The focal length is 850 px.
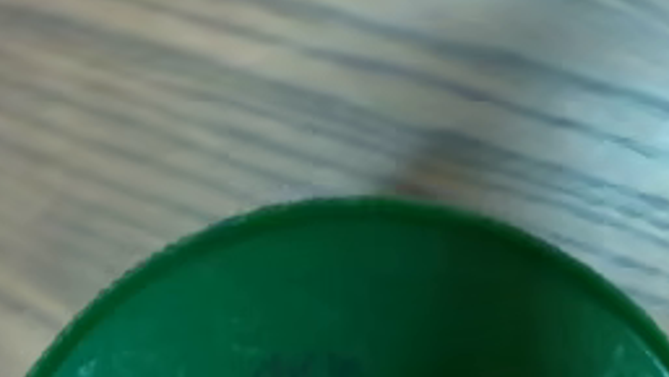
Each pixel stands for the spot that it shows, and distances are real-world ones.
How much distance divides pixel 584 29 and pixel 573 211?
0.04 m

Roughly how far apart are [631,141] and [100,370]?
0.15m

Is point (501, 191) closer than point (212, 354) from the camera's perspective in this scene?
No

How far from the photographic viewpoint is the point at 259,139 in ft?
0.66

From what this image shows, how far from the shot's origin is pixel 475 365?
6.6 cm

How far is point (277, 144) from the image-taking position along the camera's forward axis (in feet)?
0.65

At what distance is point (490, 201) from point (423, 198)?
0.051ft

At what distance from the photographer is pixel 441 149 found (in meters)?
0.19

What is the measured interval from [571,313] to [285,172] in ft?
0.45

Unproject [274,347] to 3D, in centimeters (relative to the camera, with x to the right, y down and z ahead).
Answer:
(-0.5, 1.3, 6.7)

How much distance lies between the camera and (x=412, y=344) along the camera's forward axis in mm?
66

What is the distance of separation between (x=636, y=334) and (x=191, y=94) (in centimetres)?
15.2

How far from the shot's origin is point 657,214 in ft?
0.61

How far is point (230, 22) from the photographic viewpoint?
7.90 inches

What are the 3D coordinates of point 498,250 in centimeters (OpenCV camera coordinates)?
(1.3, 0.5, 6.7)

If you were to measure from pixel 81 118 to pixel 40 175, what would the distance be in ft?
0.06

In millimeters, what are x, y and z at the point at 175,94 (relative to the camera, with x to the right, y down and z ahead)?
(-37, -22, 203)

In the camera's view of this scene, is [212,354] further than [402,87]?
No

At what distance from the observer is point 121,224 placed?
20.6 centimetres

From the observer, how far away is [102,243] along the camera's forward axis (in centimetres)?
20.7

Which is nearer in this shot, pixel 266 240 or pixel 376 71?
pixel 266 240
